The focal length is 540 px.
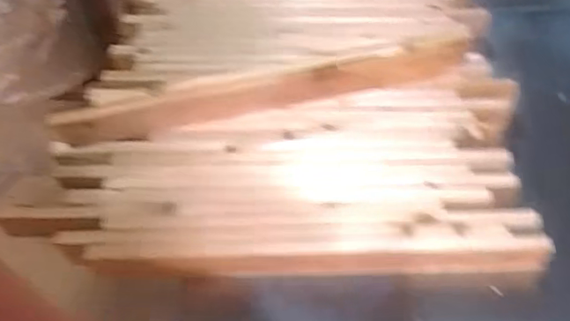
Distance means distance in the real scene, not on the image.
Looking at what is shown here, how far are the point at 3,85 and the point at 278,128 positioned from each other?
118.5 centimetres

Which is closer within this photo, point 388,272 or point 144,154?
point 388,272

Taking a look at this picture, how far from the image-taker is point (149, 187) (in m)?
0.692

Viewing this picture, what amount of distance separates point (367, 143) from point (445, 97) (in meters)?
0.137

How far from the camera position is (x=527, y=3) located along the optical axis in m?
0.879

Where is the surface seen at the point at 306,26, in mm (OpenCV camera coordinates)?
(34, -212, 851)

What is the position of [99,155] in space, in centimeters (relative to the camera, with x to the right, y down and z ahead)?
(-22.0, -1.0, 72.5)

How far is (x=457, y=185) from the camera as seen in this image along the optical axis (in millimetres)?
643

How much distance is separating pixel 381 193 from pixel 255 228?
0.150m

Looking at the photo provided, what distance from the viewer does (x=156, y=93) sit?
716 millimetres

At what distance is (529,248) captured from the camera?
586mm

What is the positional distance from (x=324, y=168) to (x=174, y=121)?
0.676ft

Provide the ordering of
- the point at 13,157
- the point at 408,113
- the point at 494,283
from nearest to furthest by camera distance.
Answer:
the point at 494,283 < the point at 408,113 < the point at 13,157

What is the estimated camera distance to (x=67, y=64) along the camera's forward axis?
5.042 ft

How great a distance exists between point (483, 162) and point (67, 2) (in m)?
1.227

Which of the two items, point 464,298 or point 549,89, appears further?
point 549,89

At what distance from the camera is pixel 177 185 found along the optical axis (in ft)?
2.258

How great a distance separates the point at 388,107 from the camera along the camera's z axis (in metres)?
0.724

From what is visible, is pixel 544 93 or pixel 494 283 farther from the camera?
pixel 544 93

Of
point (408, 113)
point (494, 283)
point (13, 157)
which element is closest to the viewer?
point (494, 283)

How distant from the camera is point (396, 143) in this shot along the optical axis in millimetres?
688

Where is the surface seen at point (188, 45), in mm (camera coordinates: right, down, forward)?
(-142, -176, 847)

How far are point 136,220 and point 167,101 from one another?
0.491ft
